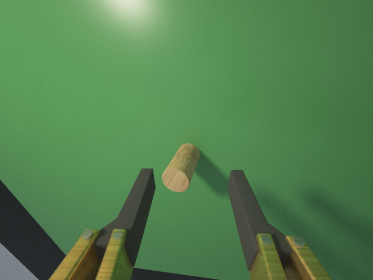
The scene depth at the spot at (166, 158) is 10.7 inches.
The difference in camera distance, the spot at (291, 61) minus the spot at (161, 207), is -6.2 inches.
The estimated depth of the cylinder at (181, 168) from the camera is 7.4 inches.
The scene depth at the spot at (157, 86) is 8.7 inches.
